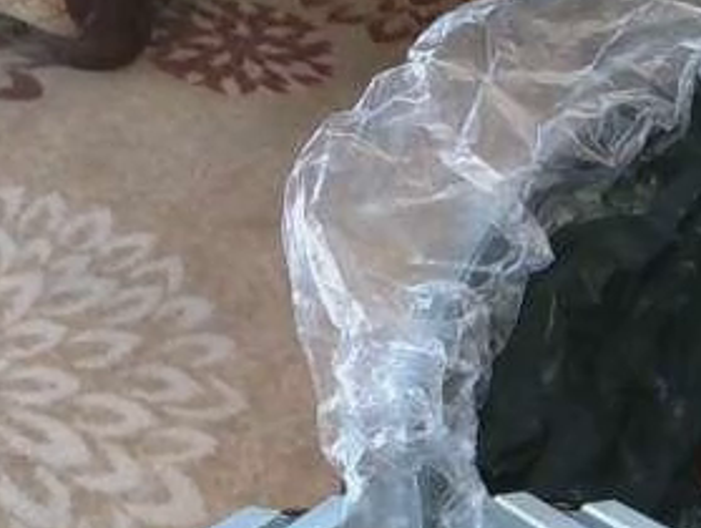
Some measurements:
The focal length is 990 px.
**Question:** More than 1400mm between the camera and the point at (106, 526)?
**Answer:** no

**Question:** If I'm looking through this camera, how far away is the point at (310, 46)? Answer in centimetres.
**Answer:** about 118cm

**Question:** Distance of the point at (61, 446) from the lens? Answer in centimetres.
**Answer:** about 69cm

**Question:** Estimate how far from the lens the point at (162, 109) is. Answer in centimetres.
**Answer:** about 103cm

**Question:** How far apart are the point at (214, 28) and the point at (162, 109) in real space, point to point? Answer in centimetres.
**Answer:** about 19cm

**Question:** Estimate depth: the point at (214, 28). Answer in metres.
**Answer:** about 1.17m

